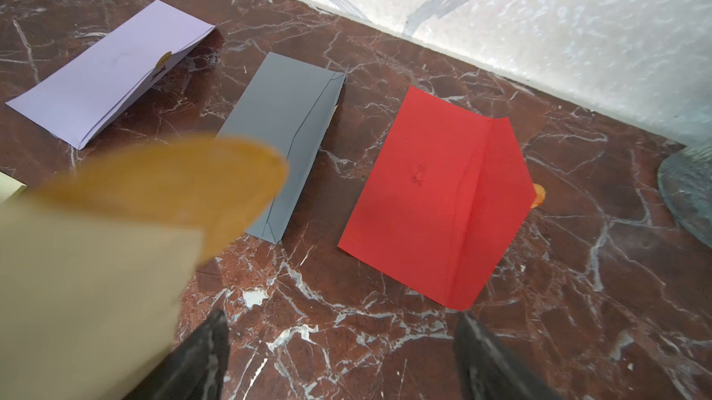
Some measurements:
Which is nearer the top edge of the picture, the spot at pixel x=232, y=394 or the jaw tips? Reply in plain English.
The jaw tips are closer to the top edge than the spot at pixel x=232, y=394.

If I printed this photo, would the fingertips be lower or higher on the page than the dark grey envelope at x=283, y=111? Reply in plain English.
The fingertips are lower in the photo.

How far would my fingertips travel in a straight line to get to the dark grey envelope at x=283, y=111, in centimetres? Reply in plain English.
The gap between the jaw tips and the dark grey envelope at x=283, y=111 is about 26.3 centimetres.

